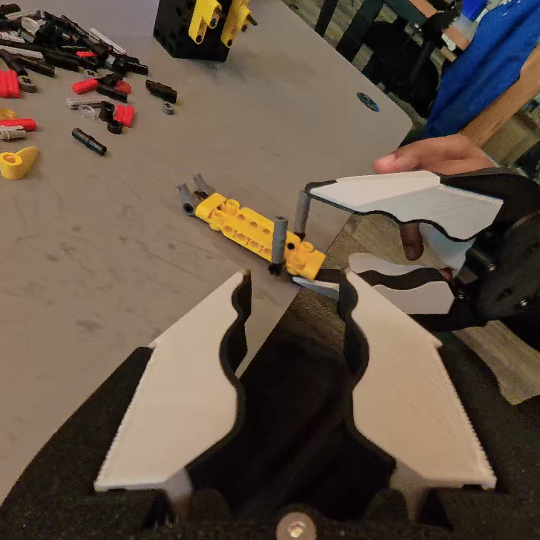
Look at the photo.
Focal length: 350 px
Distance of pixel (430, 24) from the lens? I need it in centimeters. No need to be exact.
129
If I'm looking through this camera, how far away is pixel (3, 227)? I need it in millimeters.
152
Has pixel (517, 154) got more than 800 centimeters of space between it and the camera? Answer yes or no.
no
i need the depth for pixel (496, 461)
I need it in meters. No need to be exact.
0.06
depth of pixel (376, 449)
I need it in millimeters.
63
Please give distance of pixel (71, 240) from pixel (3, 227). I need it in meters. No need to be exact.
0.02
